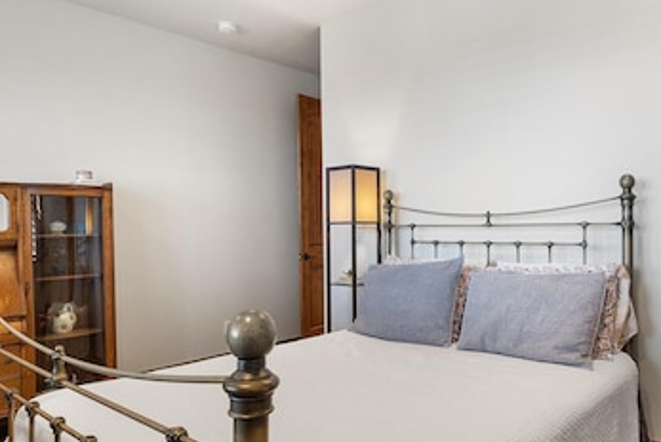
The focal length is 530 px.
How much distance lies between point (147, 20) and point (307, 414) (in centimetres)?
344

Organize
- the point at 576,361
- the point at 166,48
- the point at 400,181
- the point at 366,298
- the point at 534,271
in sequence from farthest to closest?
1. the point at 166,48
2. the point at 400,181
3. the point at 366,298
4. the point at 534,271
5. the point at 576,361

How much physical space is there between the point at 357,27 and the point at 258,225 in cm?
196

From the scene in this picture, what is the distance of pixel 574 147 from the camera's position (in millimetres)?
2600

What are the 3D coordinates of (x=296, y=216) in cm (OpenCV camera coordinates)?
(-28, -4, 512)

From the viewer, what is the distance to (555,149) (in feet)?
8.78

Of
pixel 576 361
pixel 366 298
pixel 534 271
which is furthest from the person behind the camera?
pixel 366 298

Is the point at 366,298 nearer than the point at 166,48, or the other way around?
the point at 366,298

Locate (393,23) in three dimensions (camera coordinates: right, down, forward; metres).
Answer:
(0.44, -1.31, 3.52)

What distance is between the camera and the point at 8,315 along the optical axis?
10.5 feet

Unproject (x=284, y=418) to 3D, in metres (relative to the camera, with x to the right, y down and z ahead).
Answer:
(-0.12, 0.59, 1.60)

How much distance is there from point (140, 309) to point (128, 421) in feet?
8.71

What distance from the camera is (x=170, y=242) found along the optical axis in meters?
4.31

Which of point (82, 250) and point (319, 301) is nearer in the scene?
point (82, 250)

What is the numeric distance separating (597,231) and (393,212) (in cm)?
137

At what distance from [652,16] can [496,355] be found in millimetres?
1766

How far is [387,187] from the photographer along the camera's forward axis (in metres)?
3.55

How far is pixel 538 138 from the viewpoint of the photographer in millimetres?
2747

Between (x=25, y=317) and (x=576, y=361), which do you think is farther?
(x=25, y=317)

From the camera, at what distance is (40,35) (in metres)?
3.75

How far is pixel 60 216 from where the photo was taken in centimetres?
352

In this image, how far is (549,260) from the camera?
8.87 feet

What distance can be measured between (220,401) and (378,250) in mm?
1984
